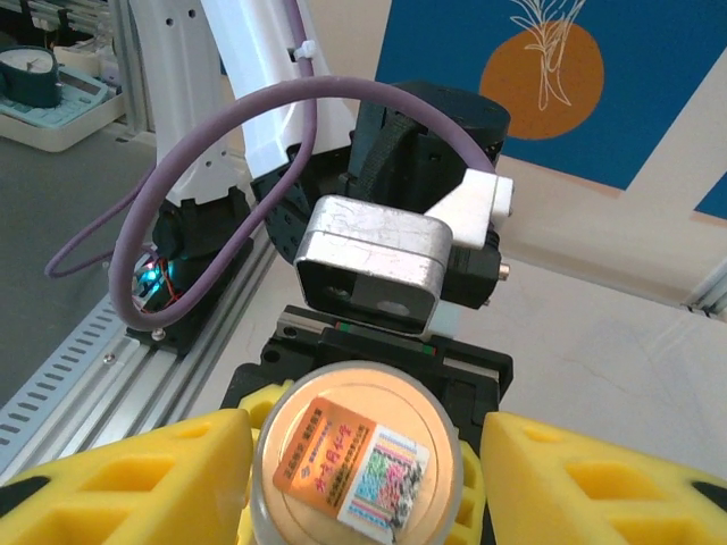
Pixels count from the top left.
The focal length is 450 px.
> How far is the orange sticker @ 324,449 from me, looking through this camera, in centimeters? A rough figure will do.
8 centimeters.
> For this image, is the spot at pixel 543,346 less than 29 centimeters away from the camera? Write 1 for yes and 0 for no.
0
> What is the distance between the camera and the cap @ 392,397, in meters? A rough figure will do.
The cap @ 392,397 sits about 0.09 meters away.
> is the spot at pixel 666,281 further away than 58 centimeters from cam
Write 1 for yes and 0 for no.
1
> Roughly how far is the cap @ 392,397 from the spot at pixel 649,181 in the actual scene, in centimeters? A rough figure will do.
Just about 73 centimeters.
